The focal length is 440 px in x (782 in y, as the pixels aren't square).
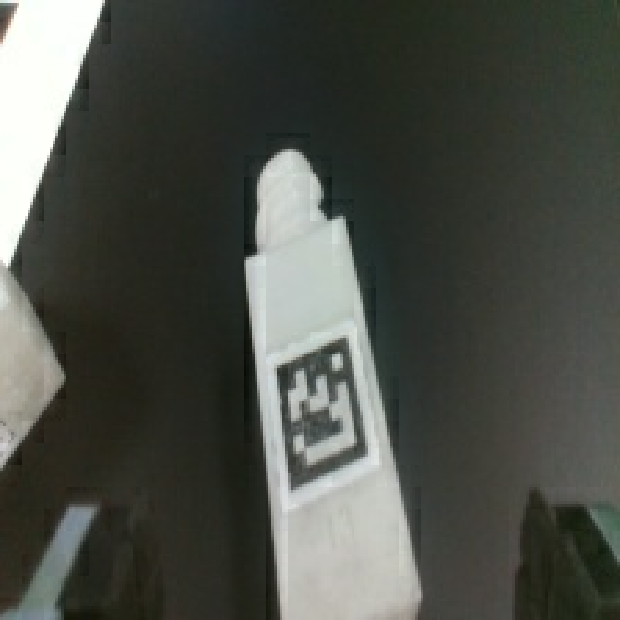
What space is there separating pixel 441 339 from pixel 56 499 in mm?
129

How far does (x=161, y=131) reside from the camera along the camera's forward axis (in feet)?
0.627

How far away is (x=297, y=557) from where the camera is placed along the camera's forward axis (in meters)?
0.099

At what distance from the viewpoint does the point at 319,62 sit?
0.195 m

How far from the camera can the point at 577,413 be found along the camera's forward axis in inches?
5.27

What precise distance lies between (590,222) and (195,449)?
0.471 feet

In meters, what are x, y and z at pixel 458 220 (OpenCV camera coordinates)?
(0.053, -0.018, 0.161)

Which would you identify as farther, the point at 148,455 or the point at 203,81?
the point at 203,81

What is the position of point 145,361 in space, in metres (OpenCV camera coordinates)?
(-0.060, 0.011, 0.155)

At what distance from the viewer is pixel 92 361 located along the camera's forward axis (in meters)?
0.157

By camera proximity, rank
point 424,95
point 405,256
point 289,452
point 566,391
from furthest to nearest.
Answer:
point 424,95, point 405,256, point 566,391, point 289,452

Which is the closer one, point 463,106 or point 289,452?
point 289,452

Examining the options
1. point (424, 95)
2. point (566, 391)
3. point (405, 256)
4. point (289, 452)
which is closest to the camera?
point (289, 452)

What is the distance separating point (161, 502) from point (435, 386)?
0.294ft

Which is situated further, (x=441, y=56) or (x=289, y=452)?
(x=441, y=56)

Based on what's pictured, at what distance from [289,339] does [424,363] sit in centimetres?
5.1

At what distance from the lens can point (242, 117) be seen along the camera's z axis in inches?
7.44

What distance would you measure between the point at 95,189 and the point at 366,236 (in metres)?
0.114

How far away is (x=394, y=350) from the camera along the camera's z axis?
147mm

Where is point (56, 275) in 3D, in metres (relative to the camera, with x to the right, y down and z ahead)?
(-0.101, -0.007, 0.171)

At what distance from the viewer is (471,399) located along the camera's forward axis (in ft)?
0.455

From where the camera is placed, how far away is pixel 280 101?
190mm
